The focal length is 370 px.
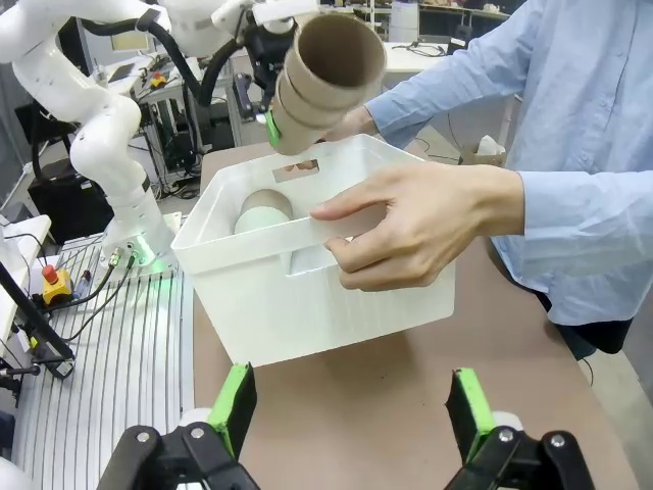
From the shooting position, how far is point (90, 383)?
25.14 inches

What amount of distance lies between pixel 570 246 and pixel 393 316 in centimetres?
20.3

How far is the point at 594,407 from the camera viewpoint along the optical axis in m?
0.426

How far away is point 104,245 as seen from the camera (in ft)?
2.719

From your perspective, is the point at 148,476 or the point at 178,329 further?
the point at 178,329

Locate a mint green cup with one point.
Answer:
(262, 216)

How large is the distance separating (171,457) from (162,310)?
0.777m

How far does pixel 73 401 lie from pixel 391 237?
0.754 metres

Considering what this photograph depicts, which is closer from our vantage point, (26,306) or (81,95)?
(26,306)

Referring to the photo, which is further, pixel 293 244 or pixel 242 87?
pixel 242 87

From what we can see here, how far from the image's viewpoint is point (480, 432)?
9.1 centimetres

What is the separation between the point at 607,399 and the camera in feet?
4.110

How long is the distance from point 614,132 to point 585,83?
8.2 centimetres

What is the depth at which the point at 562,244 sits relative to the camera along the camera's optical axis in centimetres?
25.4

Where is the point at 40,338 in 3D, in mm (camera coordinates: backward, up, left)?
(-657, -190, 674)

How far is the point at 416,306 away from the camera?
391 millimetres

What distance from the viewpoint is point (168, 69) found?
7.151 ft

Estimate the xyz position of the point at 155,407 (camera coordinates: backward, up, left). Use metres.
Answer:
(-0.612, -0.291, 0.331)
